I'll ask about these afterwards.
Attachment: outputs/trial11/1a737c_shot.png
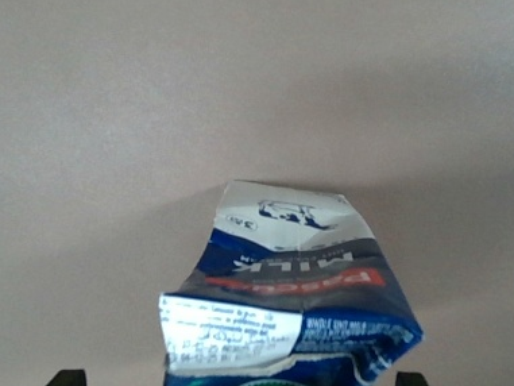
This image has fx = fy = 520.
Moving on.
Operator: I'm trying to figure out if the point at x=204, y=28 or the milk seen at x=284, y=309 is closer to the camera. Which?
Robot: It's the milk seen at x=284, y=309.
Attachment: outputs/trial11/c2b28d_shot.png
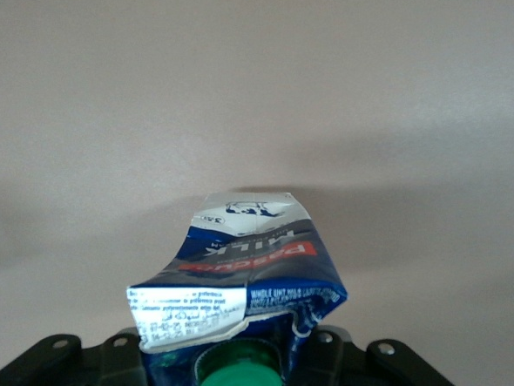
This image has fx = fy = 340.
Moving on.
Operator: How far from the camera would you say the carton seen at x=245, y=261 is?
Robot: Depth: 13.1 cm.
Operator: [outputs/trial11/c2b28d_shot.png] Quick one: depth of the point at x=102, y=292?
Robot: It's 35.3 cm away.
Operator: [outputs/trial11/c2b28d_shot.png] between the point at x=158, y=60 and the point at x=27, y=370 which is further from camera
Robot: The farther one is the point at x=158, y=60.
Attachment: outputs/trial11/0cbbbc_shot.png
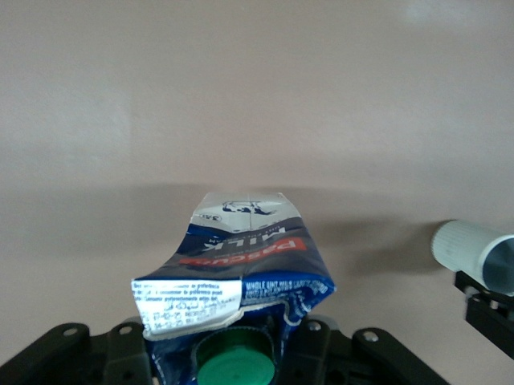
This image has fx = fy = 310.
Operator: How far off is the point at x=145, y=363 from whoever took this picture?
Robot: 9.1 cm from the camera.
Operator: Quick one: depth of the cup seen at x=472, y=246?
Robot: That's 39.3 cm.
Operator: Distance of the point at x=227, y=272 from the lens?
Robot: 11.3 cm or so.
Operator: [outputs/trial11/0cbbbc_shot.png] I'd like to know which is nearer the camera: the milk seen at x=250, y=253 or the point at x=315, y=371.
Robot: The closer one is the point at x=315, y=371.
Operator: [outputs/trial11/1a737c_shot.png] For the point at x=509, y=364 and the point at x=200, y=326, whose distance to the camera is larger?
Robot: Probably the point at x=509, y=364.
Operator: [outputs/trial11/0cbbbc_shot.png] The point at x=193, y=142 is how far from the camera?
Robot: Somewhere near 40.3 cm.
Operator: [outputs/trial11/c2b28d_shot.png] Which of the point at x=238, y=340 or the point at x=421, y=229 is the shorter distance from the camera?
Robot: The nearer one is the point at x=238, y=340.
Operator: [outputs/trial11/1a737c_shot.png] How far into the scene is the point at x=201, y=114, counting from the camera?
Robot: Looks like 31.3 cm.
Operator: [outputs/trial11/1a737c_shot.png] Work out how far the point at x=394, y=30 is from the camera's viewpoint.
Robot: Somewhere near 30.2 cm.
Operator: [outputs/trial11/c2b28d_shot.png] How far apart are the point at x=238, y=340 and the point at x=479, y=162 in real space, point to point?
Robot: They're about 32.8 cm apart.
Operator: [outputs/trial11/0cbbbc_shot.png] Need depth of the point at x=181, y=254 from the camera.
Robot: Close to 13.6 cm.
